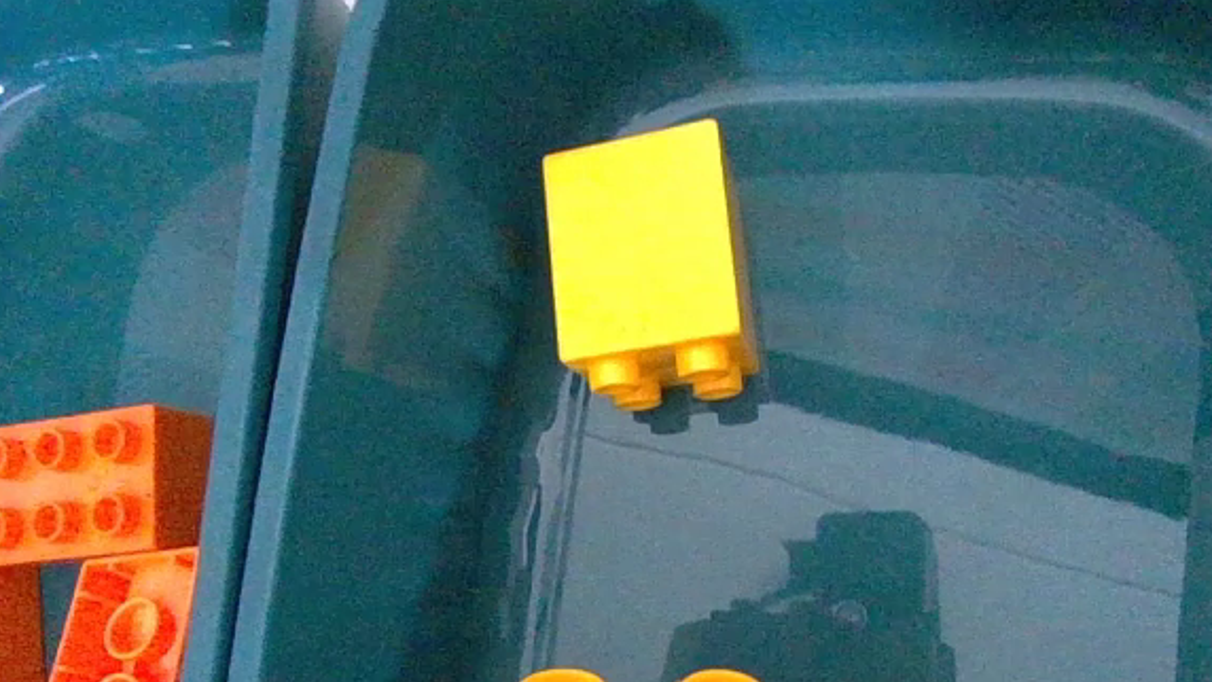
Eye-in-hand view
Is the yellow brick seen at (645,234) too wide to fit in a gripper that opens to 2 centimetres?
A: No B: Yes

B

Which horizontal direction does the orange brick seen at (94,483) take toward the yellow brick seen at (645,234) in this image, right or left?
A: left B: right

B

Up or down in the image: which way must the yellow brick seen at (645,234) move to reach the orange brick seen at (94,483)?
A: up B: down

B

